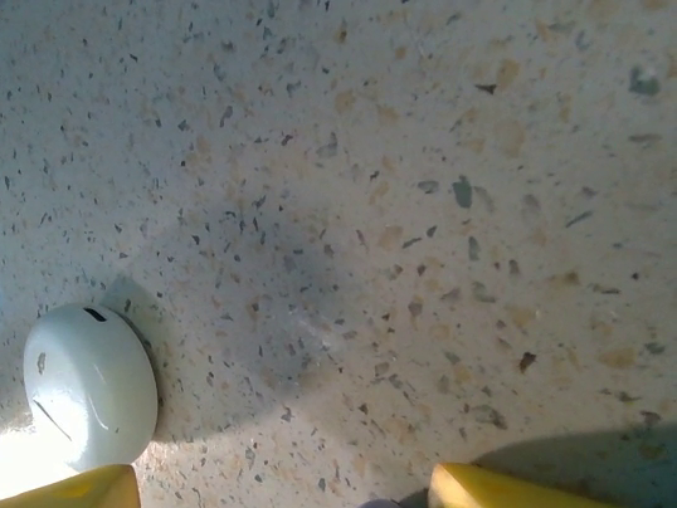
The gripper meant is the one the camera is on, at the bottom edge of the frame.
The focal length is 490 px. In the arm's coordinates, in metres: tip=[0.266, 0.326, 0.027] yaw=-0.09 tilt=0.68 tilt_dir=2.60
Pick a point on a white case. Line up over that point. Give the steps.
White case: at (92, 384)
Going straight down, the gripper lands at: (331, 453)
Gap right in the picture ≈ -0.058 m
Gap up in the picture ≈ 0.010 m
Picture right, in the arm's axes = (cos(yaw), sin(yaw)) = (cos(-0.09), sin(-0.09)) = (0.996, -0.090)
Picture up, in the arm's axes = (-sin(yaw), cos(yaw)) = (0.090, 0.996)
Move = gap right * picture right + gap up * picture up = -0.058 * (0.996, -0.090) + 0.010 * (0.090, 0.996) = (-0.057, 0.015) m
Target = tip + move = (0.266, 0.326) + (-0.057, 0.015) = (0.209, 0.341) m
Length of the move = sqrt((-0.057)^2 + 0.015^2) = 0.059 m
Lined up already (within 0.02 m)? 0.059 >= 0.02, so no
